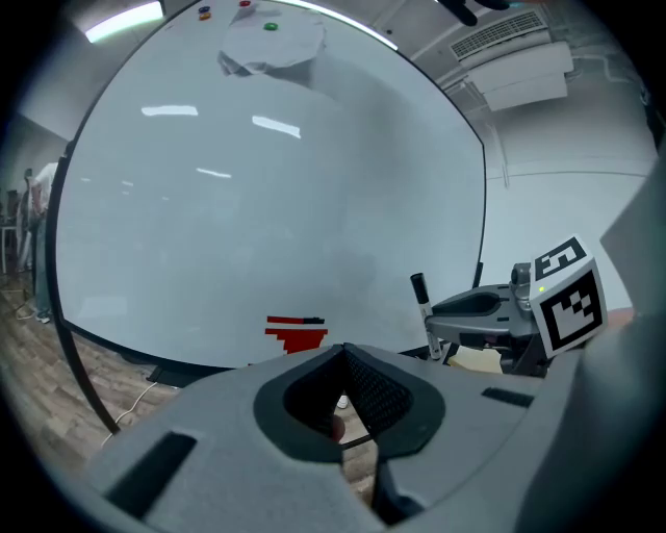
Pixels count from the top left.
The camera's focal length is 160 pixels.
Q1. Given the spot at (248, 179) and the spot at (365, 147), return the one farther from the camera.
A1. spot at (365, 147)

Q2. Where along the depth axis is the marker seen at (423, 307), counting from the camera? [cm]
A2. 18.9

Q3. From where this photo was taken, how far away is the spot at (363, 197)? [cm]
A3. 25.6

